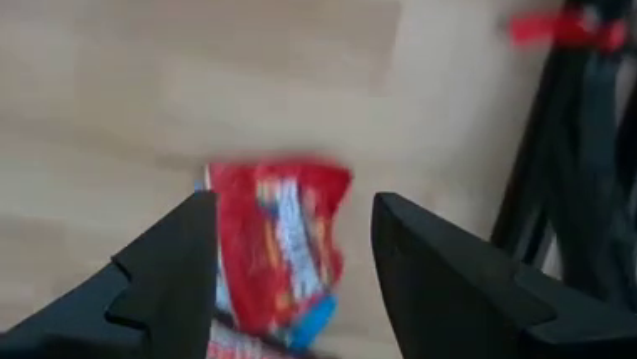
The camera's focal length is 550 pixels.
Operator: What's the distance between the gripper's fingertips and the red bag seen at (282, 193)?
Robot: It's 150 mm.
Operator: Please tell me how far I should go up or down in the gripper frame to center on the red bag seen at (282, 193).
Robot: Move the gripper 64 mm down.
